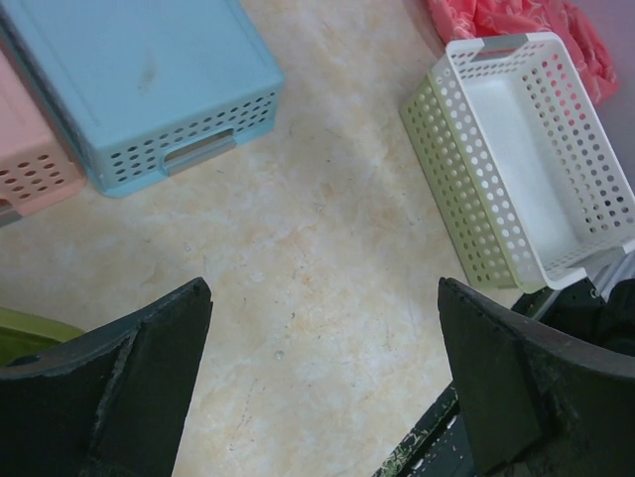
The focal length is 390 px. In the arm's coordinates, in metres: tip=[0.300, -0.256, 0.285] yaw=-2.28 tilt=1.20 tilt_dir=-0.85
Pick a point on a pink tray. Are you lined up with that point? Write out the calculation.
Pink tray: at (38, 174)
Going straight down, the gripper lands at: (240, 333)
Error right in the image ≈ -0.182 m
Error up in the image ≈ 0.122 m
Image right, in the arm's axes = (cos(yaw), sin(yaw)) = (cos(-2.28), sin(-2.28)) = (-0.651, -0.759)
Image up, in the arm's axes = (-sin(yaw), cos(yaw)) = (0.759, -0.651)
Move = error right · image right + error up · image up = -0.182 · (-0.651, -0.759) + 0.122 · (0.759, -0.651) = (0.211, 0.059) m
Goal = tip + move = (0.300, -0.256) + (0.211, 0.059) = (0.511, -0.197) m
Distance to move = √(0.211² + 0.059²) = 0.219 m
Lined up (within 0.02 m)? 0.219 ≥ 0.02, so no
